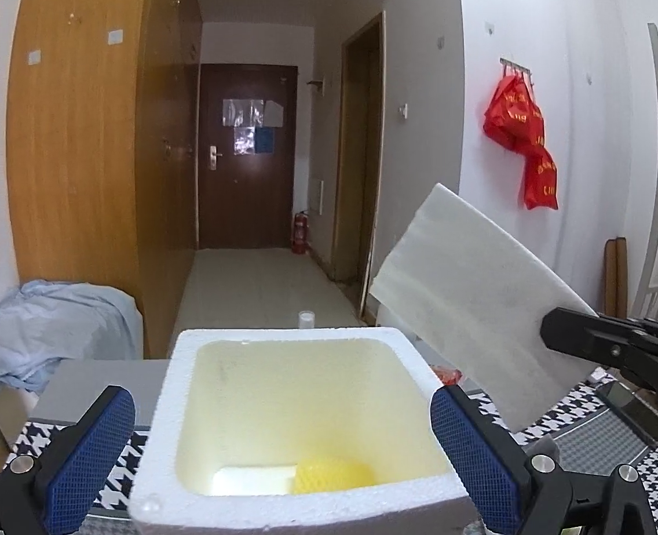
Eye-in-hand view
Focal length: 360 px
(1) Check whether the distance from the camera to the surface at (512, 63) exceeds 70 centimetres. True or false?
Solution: true
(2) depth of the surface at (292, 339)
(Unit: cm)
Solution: Roughly 26.7 centimetres.
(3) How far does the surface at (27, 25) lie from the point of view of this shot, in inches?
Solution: 30.6 inches.
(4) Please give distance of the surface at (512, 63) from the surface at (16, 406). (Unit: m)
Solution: Best guess: 2.349 metres.
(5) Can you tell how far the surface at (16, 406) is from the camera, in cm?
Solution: Looks like 73.2 centimetres.
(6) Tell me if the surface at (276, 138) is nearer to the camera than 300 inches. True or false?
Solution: true
